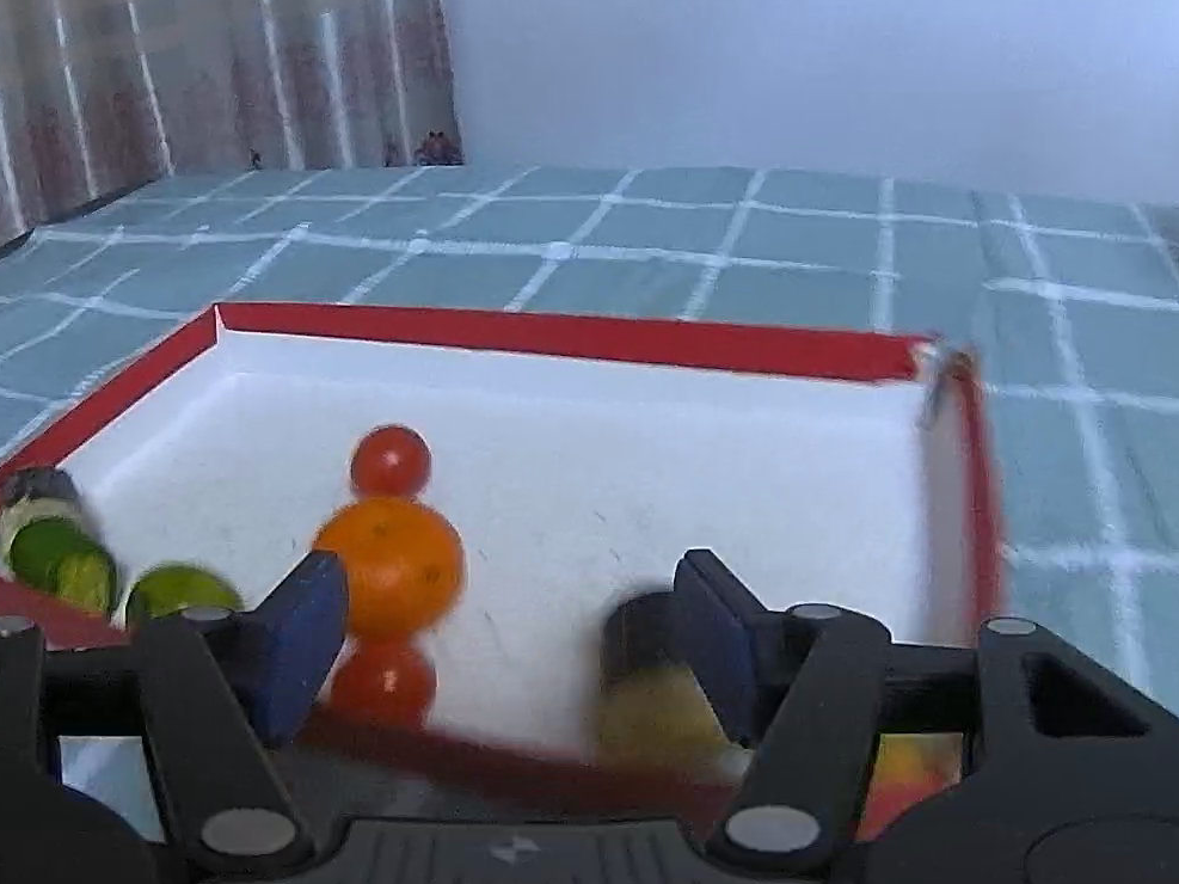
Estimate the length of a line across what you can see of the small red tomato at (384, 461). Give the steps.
True span ≈ 2.6 cm
Endpoints: (352, 461), (430, 461)
Apparent span = 430 - 352 = 78 px
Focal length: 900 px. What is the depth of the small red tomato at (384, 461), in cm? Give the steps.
Depth = focal length * true span / apparent span = 900 * 2.6 / 78 = 30.0 cm
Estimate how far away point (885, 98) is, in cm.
97.9
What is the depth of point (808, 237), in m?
0.493
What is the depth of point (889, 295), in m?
0.412
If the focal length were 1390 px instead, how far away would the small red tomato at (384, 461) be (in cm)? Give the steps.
Depth = focal length * true span / apparent span = 1390 * 2.6 / 78 = 46.3 cm
